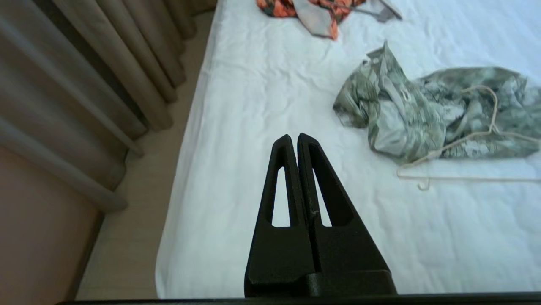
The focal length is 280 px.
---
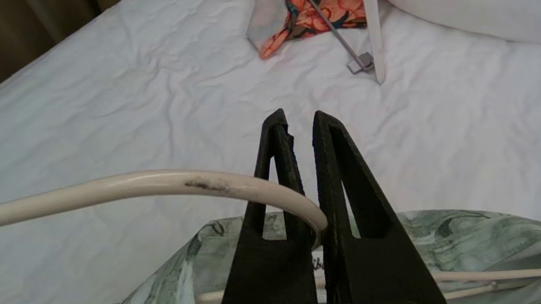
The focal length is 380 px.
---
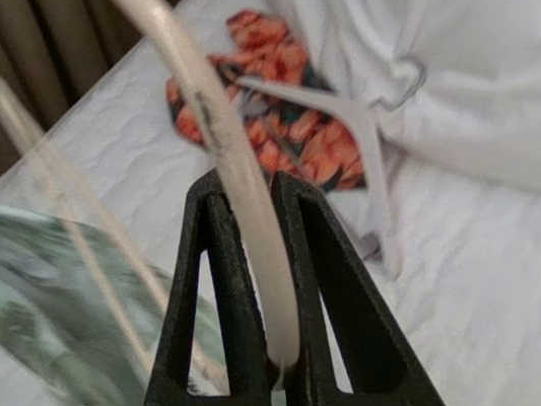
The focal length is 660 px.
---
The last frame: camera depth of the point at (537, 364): 794 millimetres
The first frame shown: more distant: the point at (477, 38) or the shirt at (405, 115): the point at (477, 38)
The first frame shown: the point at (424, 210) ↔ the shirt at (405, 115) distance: 225 millimetres
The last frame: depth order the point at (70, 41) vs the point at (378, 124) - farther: the point at (70, 41)
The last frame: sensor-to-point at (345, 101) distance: 1002 millimetres
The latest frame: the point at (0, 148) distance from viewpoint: 1751 millimetres
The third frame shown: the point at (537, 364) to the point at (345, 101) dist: 450 millimetres
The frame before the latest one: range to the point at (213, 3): 873 millimetres
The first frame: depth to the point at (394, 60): 712 millimetres
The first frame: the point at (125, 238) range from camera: 1344 millimetres
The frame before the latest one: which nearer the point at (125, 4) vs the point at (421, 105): the point at (421, 105)
